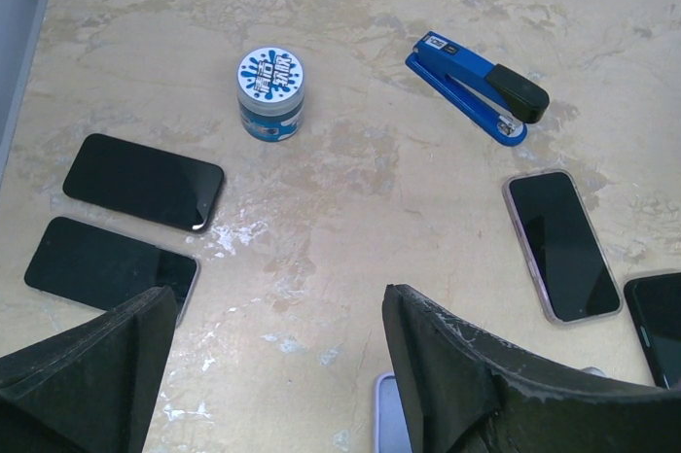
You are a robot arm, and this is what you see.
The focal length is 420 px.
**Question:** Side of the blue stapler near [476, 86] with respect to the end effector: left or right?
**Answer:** Right.

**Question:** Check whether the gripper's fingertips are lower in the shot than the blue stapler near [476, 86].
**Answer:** Yes.

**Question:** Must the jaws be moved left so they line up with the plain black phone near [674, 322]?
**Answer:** No.

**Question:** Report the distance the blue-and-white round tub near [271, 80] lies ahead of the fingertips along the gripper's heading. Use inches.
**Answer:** 10.3 in.

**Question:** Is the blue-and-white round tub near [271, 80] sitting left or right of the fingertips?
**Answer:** Left.

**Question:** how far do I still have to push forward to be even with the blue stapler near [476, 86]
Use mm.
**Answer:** 305 mm.

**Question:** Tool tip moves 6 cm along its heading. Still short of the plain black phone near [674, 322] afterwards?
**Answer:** Yes.

